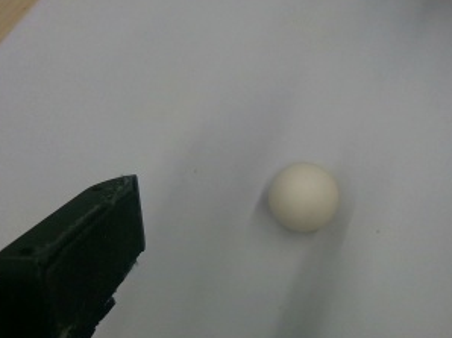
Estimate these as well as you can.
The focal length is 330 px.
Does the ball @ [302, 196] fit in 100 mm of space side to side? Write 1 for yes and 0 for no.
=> 1
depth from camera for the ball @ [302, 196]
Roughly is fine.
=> 18 cm
